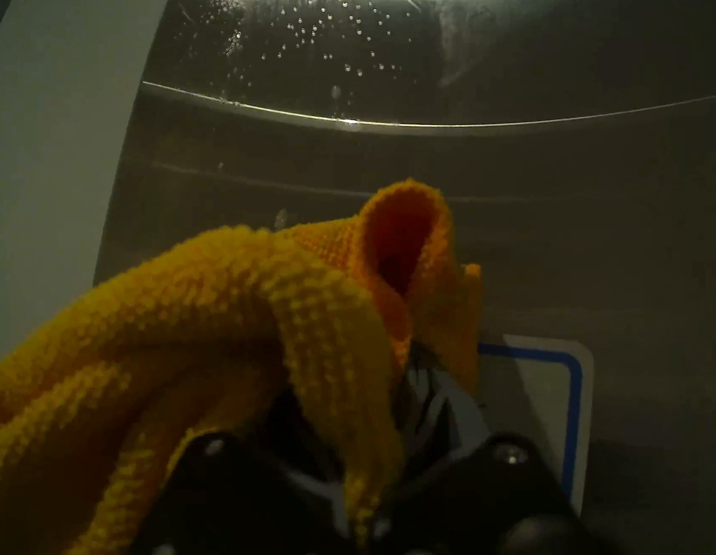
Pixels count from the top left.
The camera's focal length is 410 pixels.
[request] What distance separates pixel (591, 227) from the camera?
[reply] Roughly 10.0 cm.
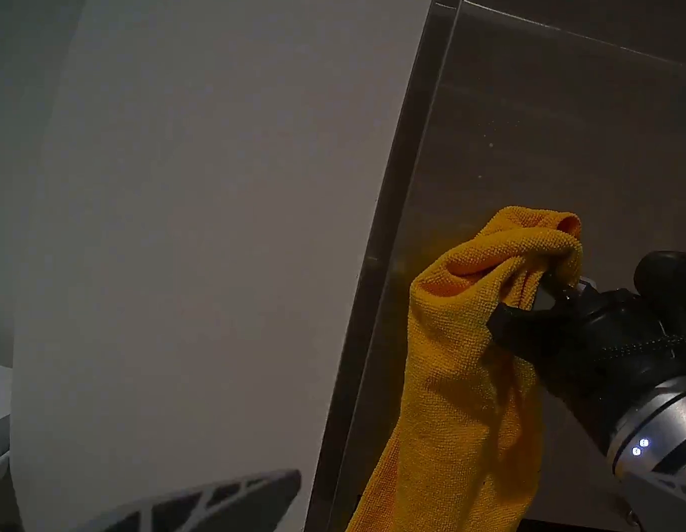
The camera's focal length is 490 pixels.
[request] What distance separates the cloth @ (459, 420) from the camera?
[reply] Roughly 29.2 cm.
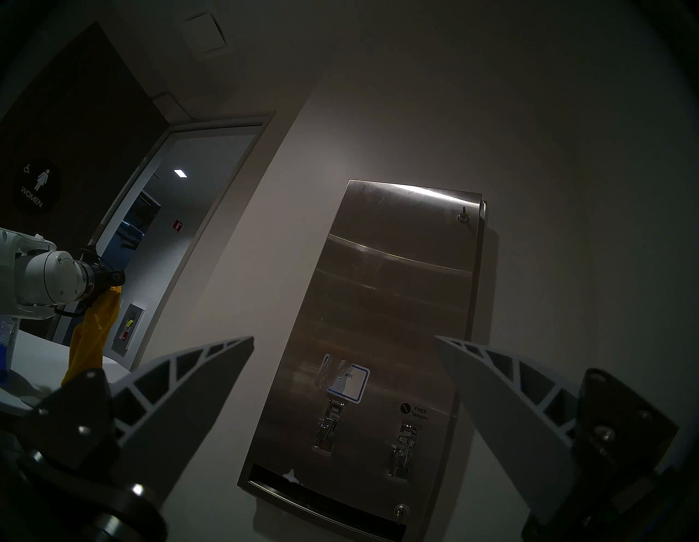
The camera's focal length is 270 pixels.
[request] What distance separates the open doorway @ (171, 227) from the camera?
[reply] Roughly 349.7 cm.
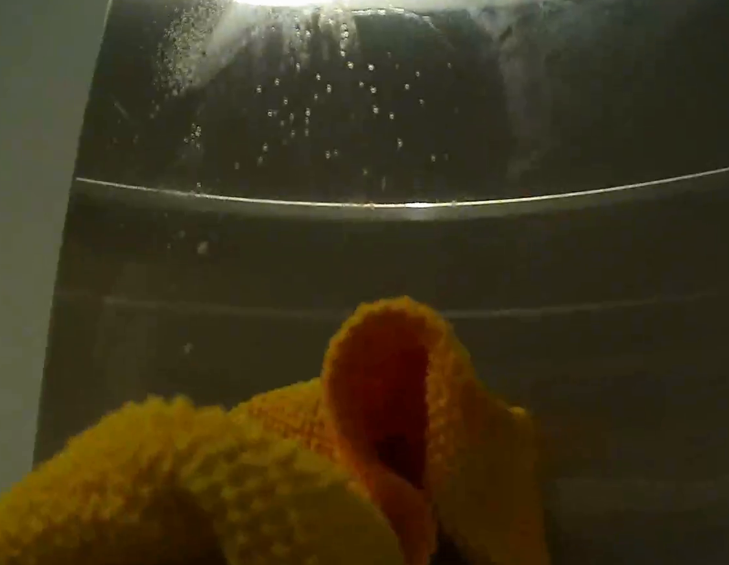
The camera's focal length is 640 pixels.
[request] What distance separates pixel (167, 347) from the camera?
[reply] Roughly 14.1 cm.
